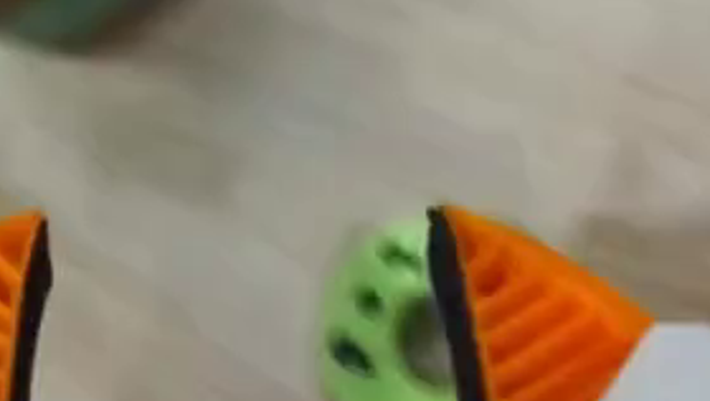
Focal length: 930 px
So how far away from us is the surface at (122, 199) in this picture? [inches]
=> 15.2 inches
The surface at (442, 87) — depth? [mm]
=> 353 millimeters
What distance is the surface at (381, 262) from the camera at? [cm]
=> 33.2 centimeters
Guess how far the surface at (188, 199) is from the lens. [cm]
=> 37.7 centimeters
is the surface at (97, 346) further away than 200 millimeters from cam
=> yes
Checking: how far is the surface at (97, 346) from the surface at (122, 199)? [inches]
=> 2.5 inches
